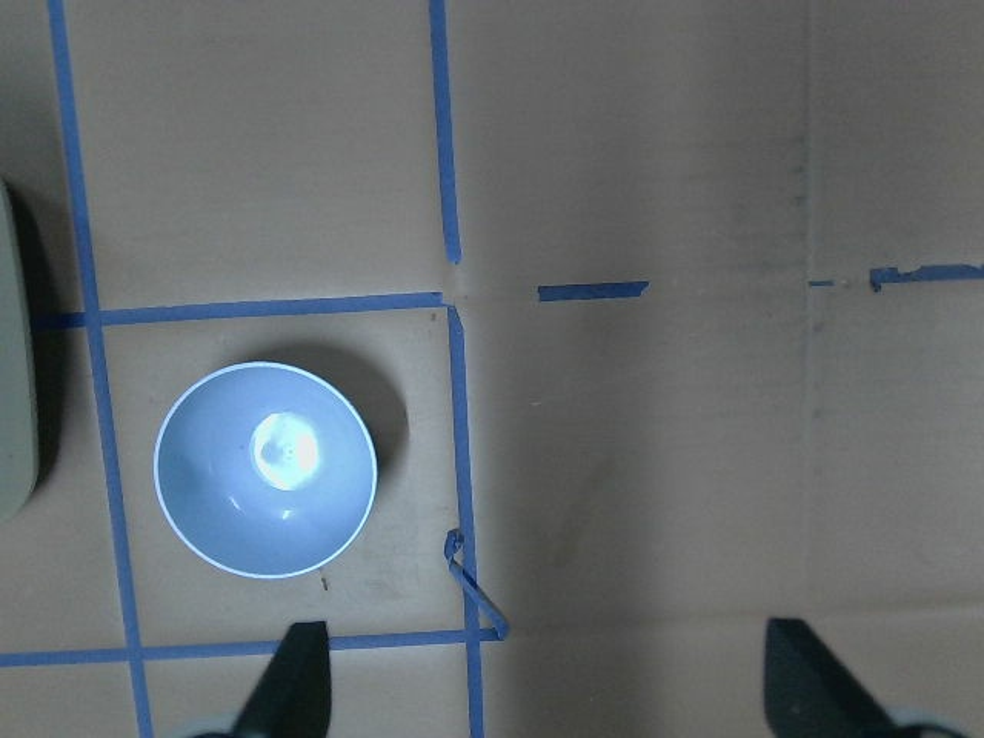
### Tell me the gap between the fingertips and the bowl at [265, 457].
14.3in

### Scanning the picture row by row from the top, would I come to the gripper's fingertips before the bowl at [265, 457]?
no

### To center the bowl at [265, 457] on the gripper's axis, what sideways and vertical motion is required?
6.7in left, then 1.4in down

